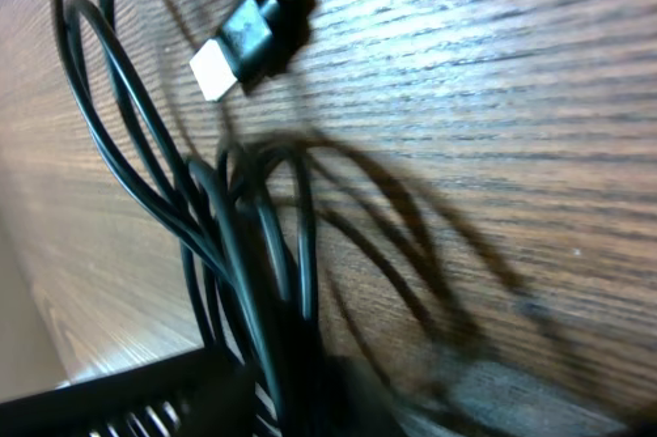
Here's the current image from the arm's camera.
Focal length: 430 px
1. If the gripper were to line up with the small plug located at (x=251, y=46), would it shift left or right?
Left
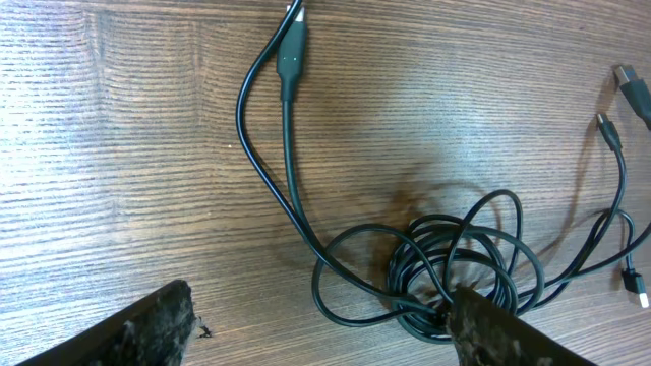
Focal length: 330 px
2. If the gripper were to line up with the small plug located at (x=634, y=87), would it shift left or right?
Right
